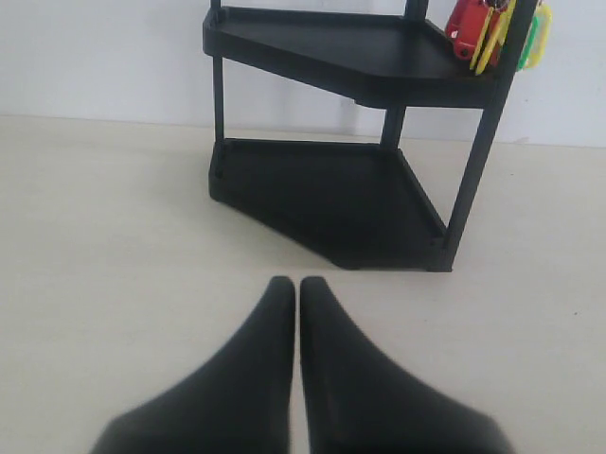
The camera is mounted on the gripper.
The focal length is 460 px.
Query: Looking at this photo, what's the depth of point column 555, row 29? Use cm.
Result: I'd say 60.9 cm.
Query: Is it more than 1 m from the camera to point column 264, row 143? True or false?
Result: False.
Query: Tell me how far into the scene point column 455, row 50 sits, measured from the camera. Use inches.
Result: Around 15.3 in.
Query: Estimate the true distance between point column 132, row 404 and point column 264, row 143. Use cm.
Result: About 36.3 cm apart.
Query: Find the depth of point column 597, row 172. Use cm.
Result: Its depth is about 63.2 cm.
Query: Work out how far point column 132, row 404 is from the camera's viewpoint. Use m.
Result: Somewhere near 0.308 m.
